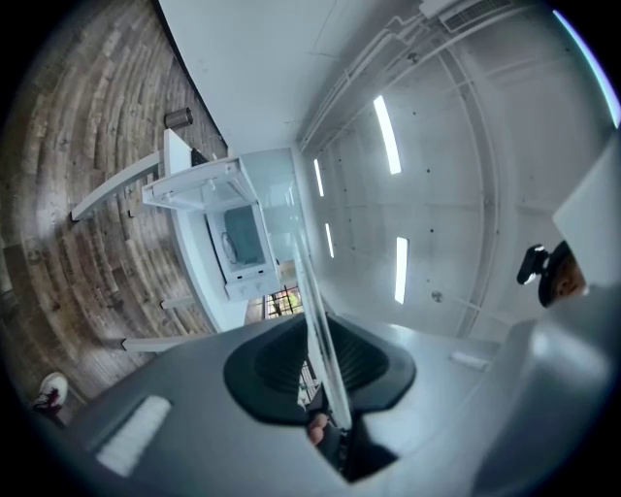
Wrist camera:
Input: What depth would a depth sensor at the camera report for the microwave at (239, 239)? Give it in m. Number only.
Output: 0.75
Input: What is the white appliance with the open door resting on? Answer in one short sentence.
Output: The white appliance is on a white table.
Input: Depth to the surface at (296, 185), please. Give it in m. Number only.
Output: 5.05
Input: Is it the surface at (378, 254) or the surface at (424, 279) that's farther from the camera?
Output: surface at (378, 254)
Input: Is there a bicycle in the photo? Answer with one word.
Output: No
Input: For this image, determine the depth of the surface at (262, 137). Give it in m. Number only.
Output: 3.80
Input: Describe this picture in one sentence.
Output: A fisheye view from a gripper shows a white appliance with its door open on a table, in a room with a wood-look floor, white walls and long ceiling lights, with part of a person at the right edge.
